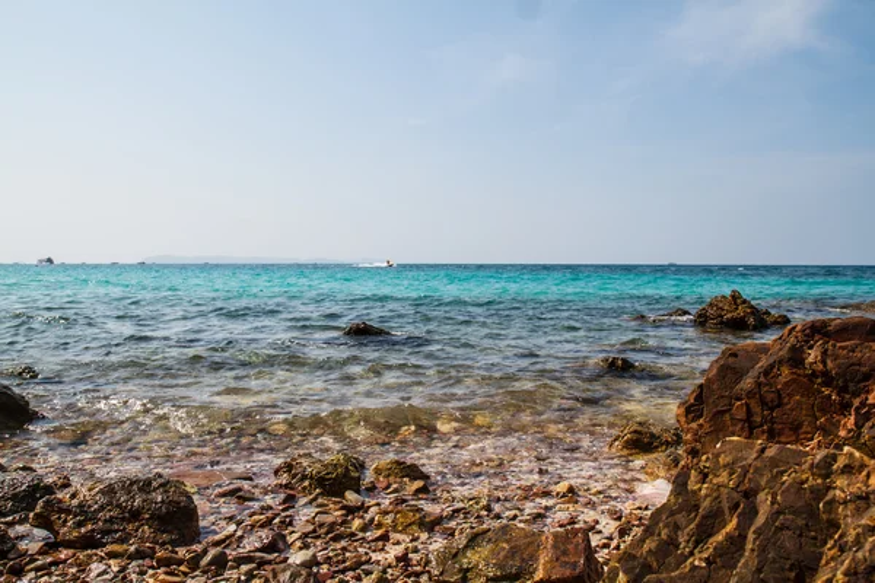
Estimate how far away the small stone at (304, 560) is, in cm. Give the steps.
Opposite edges: (287, 559), (318, 559)
Actual size ≈ 22.6 cm
Size in pixels = 318 − 287 = 31 px
Focal length ≈ 570 px
Depth = focal length × actual size ÷ size in pixels = 570 × 22.6 ÷ 31 = 415.5 cm
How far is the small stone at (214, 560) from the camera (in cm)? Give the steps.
Opposite edges: (200, 561), (228, 561)
Actual size ≈ 20.9 cm
Size in pixels = 228 − 200 = 28 px
Depth = focal length × actual size ÷ size in pixels = 570 × 20.9 ÷ 28 = 425.5 cm
